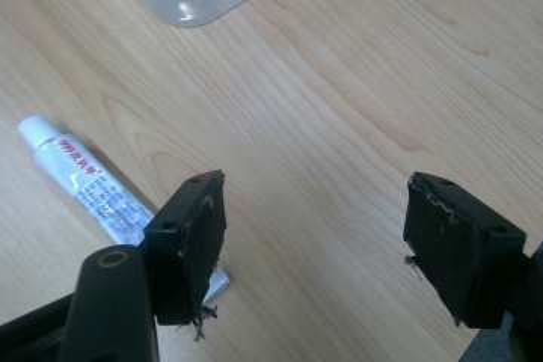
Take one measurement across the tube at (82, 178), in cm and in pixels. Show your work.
Physical size ≈ 1.8 cm
Opposite edges: (70, 192), (98, 163)
Size in the image = √((98 − 70)² + (192 − 163)²) = 40 px
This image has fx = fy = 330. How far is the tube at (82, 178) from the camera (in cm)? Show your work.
Depth = focal length × physical size / size in the image = 330 × 1.8 / 40 = 14.8 cm
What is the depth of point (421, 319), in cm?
18.3
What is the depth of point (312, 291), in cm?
17.7
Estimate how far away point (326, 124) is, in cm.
20.5
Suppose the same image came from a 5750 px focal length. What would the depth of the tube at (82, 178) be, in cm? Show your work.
Depth = focal length × physical size / size in the image = 5750 × 1.8 / 40 = 258.8 cm
